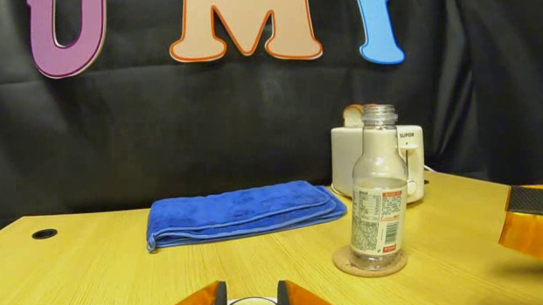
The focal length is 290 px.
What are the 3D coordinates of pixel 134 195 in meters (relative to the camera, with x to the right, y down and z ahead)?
(-0.295, 0.104, 0.544)

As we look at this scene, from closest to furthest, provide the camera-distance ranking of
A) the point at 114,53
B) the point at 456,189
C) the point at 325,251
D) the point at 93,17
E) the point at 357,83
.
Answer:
the point at 325,251, the point at 93,17, the point at 114,53, the point at 456,189, the point at 357,83

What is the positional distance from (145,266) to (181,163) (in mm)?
298

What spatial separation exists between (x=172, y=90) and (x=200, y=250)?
1.188 feet

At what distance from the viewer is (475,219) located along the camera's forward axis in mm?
357

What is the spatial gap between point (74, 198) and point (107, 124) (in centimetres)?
20.9

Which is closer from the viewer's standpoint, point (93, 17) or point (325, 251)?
point (325, 251)

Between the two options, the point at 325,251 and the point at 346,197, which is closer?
the point at 325,251

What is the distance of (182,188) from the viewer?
57.1cm

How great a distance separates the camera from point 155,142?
1.778ft

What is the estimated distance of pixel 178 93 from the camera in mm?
538

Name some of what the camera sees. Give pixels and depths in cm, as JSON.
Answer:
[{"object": "wooden table", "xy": [43, 296], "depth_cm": 18.8}, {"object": "folded blue towel", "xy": [241, 213], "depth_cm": 46.1}, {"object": "bottle", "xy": [379, 211], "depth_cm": 25.0}]

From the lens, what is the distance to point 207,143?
1.876ft

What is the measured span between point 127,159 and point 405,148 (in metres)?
0.531

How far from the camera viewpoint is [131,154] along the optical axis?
0.532m

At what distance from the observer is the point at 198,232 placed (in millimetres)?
395

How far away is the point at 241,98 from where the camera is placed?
0.575 m

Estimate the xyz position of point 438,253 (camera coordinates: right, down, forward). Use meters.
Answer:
(0.208, 0.136, 0.279)
